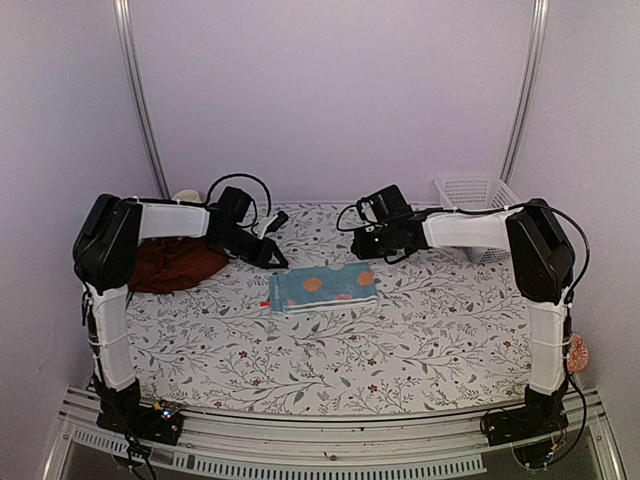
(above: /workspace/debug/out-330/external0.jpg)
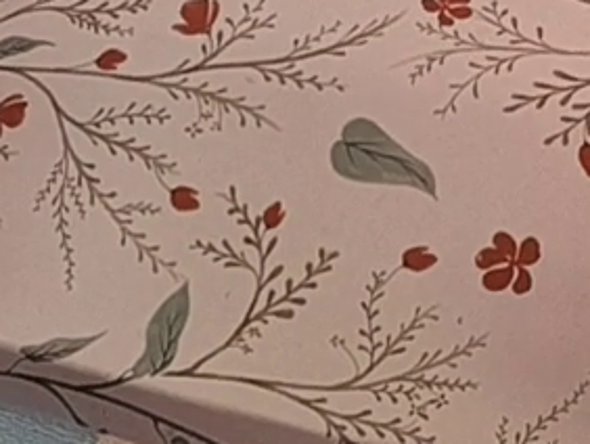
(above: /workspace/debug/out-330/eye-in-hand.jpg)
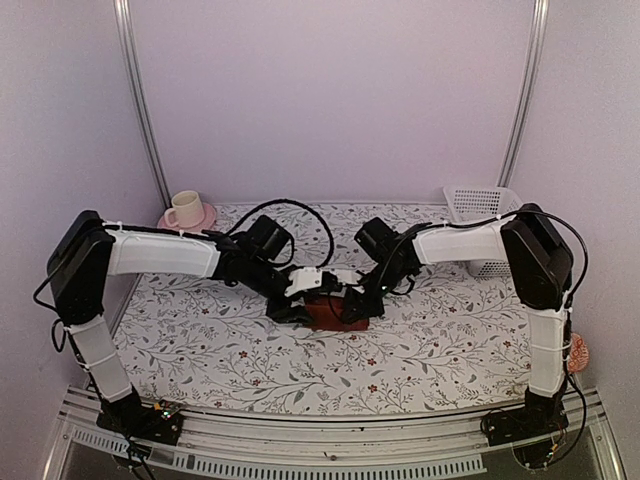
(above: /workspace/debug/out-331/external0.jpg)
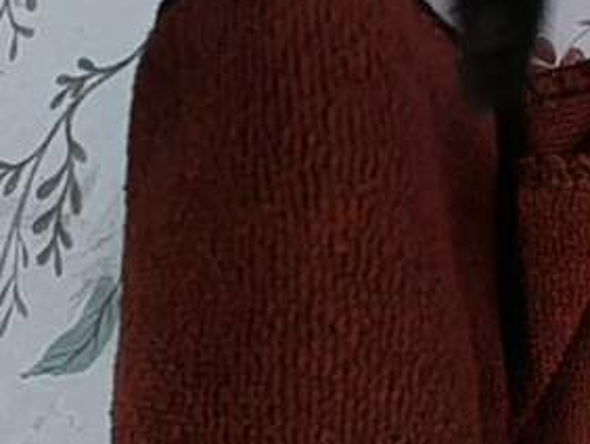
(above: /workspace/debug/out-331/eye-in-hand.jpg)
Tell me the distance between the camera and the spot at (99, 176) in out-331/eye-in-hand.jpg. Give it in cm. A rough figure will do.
14

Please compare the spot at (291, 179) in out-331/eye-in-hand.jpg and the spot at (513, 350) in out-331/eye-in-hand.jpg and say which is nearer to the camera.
spot at (291, 179) in out-331/eye-in-hand.jpg

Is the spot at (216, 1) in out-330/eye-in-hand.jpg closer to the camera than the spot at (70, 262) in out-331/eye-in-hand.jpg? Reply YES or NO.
NO.

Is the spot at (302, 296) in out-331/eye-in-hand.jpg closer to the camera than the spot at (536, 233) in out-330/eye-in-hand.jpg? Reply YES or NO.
YES.

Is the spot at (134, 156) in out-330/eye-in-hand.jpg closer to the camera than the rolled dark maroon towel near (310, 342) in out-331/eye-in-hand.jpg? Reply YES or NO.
NO.

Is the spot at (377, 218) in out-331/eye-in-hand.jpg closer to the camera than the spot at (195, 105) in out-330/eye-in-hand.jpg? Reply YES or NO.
YES.

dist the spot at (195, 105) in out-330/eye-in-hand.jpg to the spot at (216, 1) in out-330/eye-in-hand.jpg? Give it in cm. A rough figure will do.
4

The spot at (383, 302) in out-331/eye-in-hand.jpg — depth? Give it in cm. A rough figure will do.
7

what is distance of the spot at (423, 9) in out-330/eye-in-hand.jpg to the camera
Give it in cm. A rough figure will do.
21

